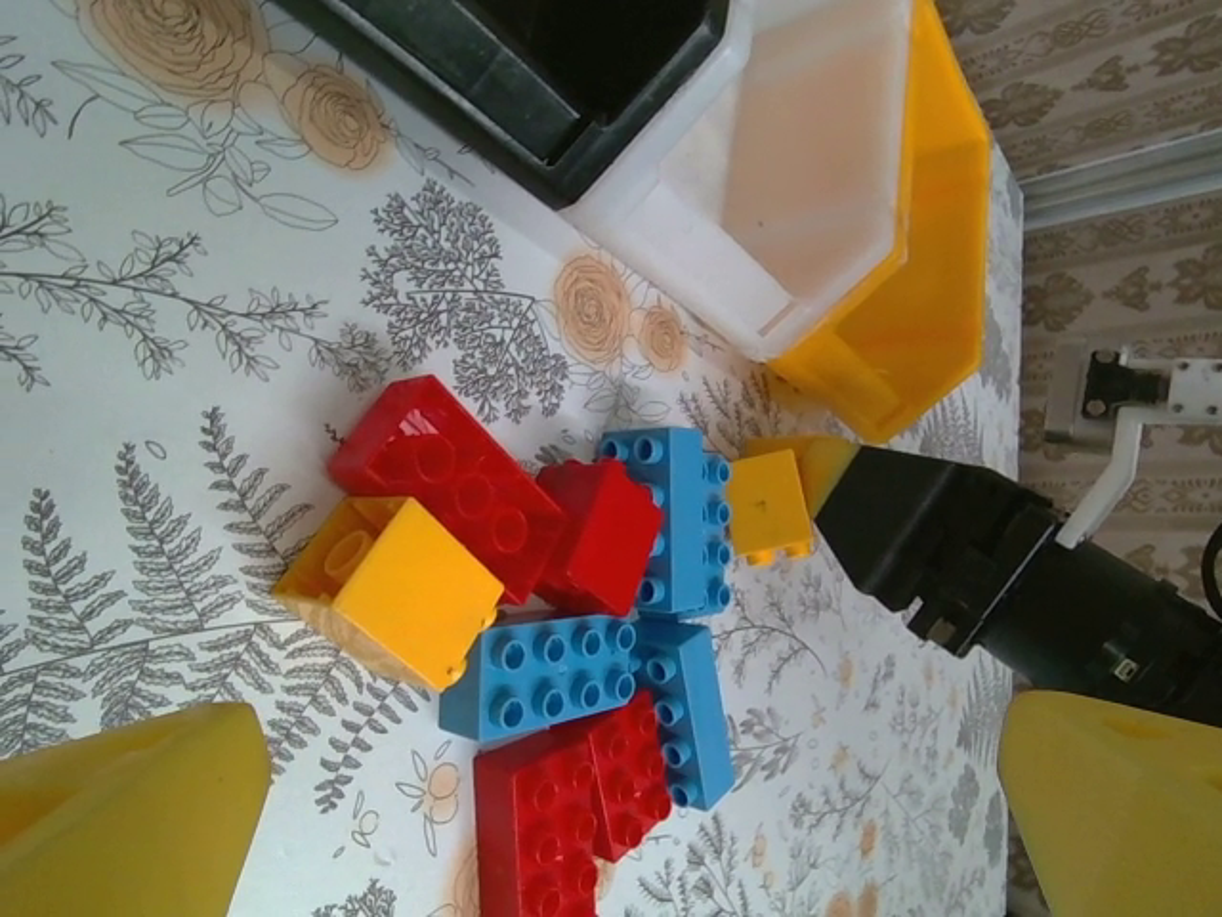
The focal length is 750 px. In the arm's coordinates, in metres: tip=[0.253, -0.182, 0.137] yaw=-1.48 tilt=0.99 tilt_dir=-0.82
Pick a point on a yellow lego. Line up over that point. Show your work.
Yellow lego: at (384, 581)
Where the gripper would land: (224, 643)
Offset right in the image ≈ 0.022 m
Offset up in the image ≈ 0.014 m
Image right, in the arm's axes = (cos(yaw), sin(yaw)) = (cos(-1.48), sin(-1.48)) = (0.091, -0.996)
Image up, in the arm's axes = (-sin(yaw), cos(yaw)) = (0.996, 0.091)
Move = offset right × image right + offset up × image up = 0.022 × (0.091, -0.996) + 0.014 × (0.996, 0.091) = (0.016, -0.021) m
New position = tip + move = (0.253, -0.182) + (0.016, -0.021) = (0.269, -0.203) m
Length of the move = √(0.016² + (-0.021)²) = 0.026 m
Already lined up (within 0.02 m)? 0.026 ≥ 0.02, so no
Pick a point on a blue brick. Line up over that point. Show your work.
Blue brick: at (537, 677)
Where the gripper would land: (224, 643)
Offset right in the image ≈ 0.082 m
Offset up in the image ≈ -0.018 m
Image right, in the arm's axes = (cos(yaw), sin(yaw)) = (cos(-1.48), sin(-1.48)) = (0.091, -0.996)
Image up, in the arm's axes = (-sin(yaw), cos(yaw)) = (0.996, 0.091)
Move = offset right × image right + offset up × image up = 0.082 × (0.091, -0.996) + (-0.018) × (0.996, 0.091) = (-0.010, -0.083) m
New position = tip + move = (0.253, -0.182) + (-0.010, -0.083) = (0.243, -0.265) m
Length of the move = √((-0.010)² + (-0.083)²) = 0.084 m
Already lined up (within 0.02 m)? 0.084 ≥ 0.02, so no
